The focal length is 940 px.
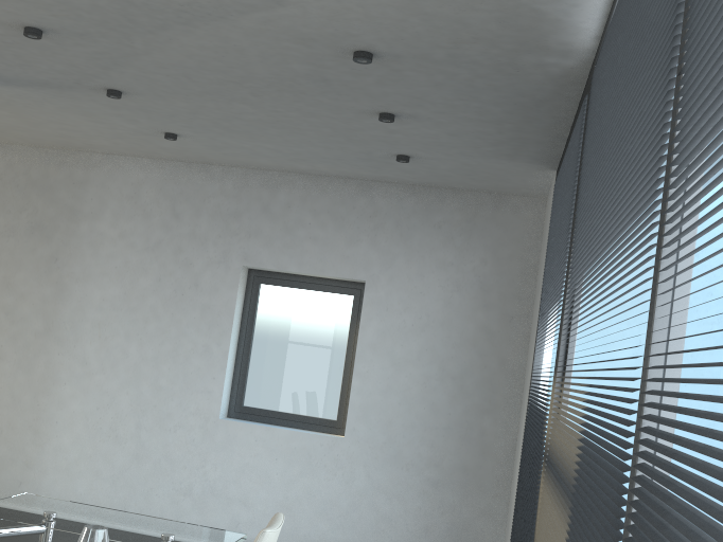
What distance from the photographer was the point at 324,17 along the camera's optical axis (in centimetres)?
350

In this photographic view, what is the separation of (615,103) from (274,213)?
4372 millimetres

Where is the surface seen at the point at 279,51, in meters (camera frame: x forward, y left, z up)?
(3.97, 0.35, 0.93)

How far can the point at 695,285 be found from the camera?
1213 millimetres

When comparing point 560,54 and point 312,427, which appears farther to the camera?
point 312,427

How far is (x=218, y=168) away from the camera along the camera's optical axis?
677 cm

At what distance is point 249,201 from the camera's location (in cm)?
671

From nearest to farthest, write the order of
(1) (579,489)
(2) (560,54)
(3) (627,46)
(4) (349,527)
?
1. (1) (579,489)
2. (3) (627,46)
3. (2) (560,54)
4. (4) (349,527)

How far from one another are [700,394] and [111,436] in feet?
19.9

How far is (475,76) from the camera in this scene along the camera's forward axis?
3992 millimetres

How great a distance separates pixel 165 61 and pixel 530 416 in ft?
8.20

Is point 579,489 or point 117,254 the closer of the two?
point 579,489

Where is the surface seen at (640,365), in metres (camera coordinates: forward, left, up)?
(1.73, -0.50, -0.17)

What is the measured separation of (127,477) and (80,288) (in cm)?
143

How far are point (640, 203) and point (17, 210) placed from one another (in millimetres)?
6014

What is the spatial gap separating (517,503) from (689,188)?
392 cm

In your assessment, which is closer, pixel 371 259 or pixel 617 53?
pixel 617 53

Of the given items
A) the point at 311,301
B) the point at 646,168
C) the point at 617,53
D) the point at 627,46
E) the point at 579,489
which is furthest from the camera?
the point at 311,301

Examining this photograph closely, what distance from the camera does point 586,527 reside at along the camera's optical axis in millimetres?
1986

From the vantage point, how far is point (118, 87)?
4.90m

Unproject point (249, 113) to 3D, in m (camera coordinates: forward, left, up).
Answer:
(5.12, 0.61, 0.86)

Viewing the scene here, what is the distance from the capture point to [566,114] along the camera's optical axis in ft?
14.4

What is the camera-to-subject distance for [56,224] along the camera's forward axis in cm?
690
